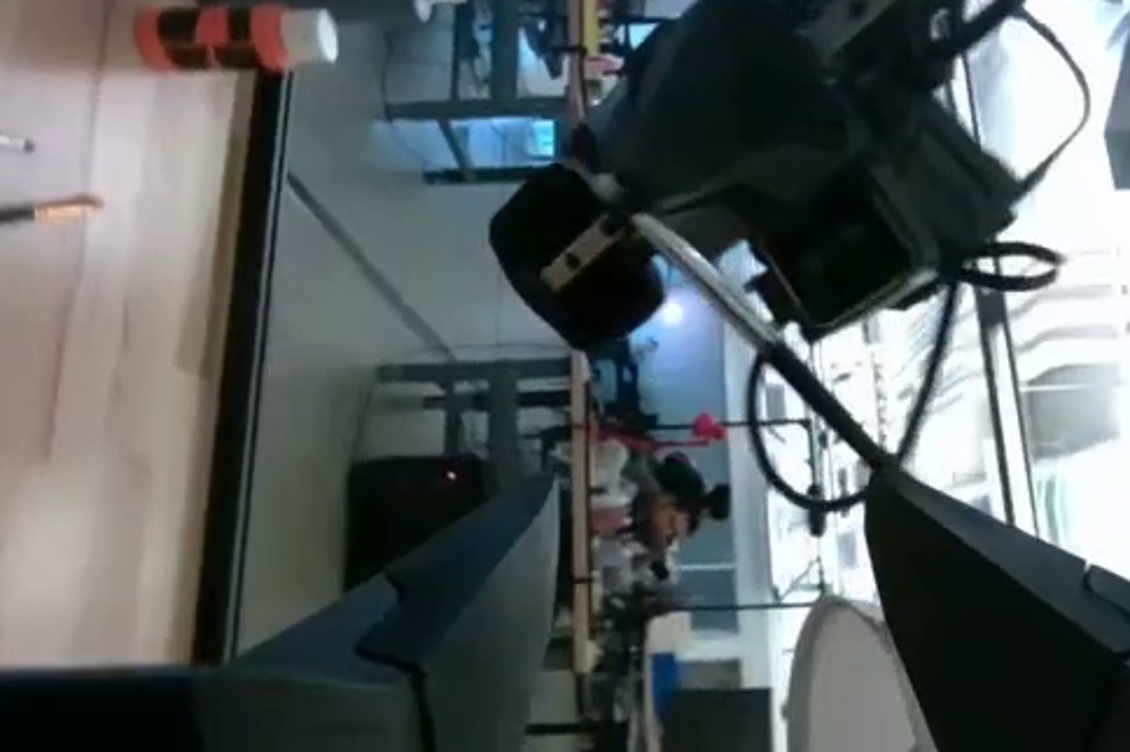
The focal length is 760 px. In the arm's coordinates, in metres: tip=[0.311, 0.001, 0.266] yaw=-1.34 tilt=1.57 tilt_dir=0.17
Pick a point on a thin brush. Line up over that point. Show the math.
Thin brush: pixel (73, 209)
Where the gripper would land: left of the image
Offset right in the image ≈ -0.012 m (measured parallel to the ground, though from here the point appears right of the landing spot)
Offset up in the image ≈ 0.272 m
Image right, in the arm's axes = (cos(yaw), sin(yaw)) = (cos(-1.34), sin(-1.34)) = (0.229, -0.973)
Image up, in the arm's axes = (-sin(yaw), cos(yaw)) = (0.973, 0.229)
Move = offset right * image right + offset up * image up = -0.012 * (0.229, -0.973) + 0.272 * (0.973, 0.229) = (0.262, 0.074) m
New position = tip + move = (0.311, 0.001) + (0.262, 0.074) = (0.573, 0.075) m
Length of the move = sqrt(0.262^2 + 0.074^2) = 0.272 m
Already lined up (within 0.02 m)? 0.272 >= 0.02, so no
